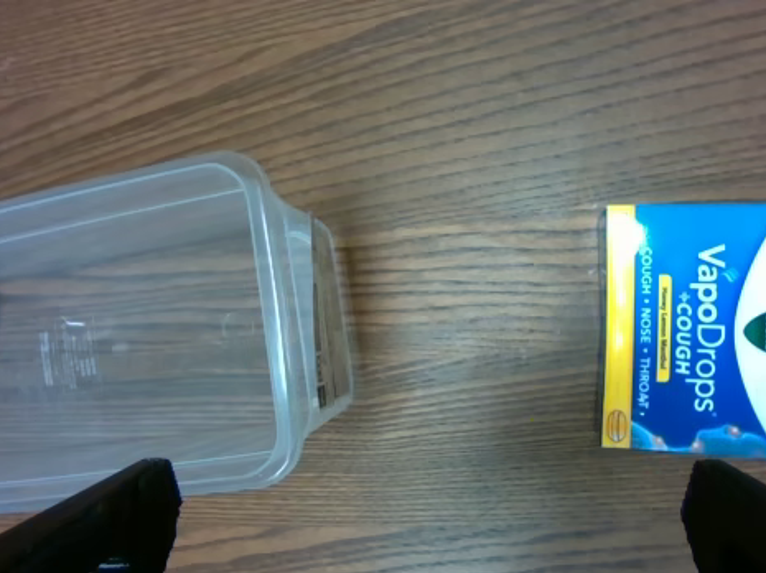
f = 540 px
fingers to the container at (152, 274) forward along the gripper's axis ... 23.3 cm.
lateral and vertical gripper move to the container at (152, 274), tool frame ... Left: 17.0 cm; down: 5.5 cm.
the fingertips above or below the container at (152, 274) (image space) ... Below.
